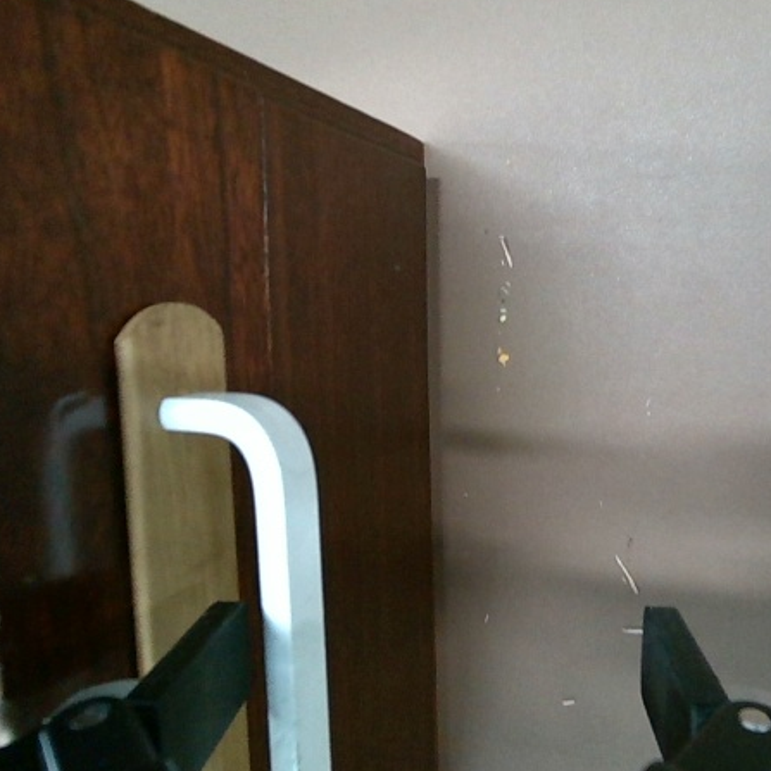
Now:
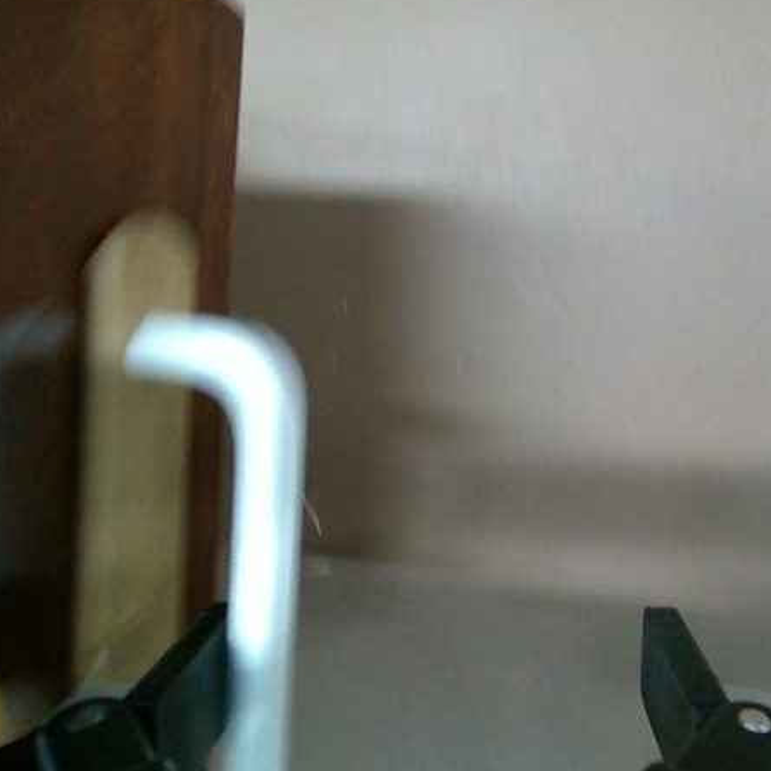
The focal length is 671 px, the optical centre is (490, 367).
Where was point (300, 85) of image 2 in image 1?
[601, 109]
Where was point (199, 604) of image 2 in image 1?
moved
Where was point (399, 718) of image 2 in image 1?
out of view
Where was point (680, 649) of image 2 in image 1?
on the gripper
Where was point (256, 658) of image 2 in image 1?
moved
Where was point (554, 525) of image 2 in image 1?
out of view
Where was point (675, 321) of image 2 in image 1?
out of view
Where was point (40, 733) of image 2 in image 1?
on the gripper
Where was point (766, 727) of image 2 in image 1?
on the gripper
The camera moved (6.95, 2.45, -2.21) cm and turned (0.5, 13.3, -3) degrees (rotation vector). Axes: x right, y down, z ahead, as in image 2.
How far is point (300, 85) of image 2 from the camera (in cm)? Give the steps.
Same point in image 1: (601, 109)
Lens distortion: small
With the camera's turn undone = (601, 109) rotated by (-0.5, -13.3, 3) degrees = (457, 121)
Shift in x = 457 - 300 = 157 px
Pixels from centre = 457 - 490 = -33 px
Depth = (focal length * move right - pixels from centre * move ahead) / shift = (671 * 6.95 - (-33) * (-2.21)) / 157 = (4663.45 - 72.93) / 157 = 4590.52 / 157 = 29.2 cm
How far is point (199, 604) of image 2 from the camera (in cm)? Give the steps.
Same point in image 1: it moved, so can't triangulate
Depth ~ 17.1 cm
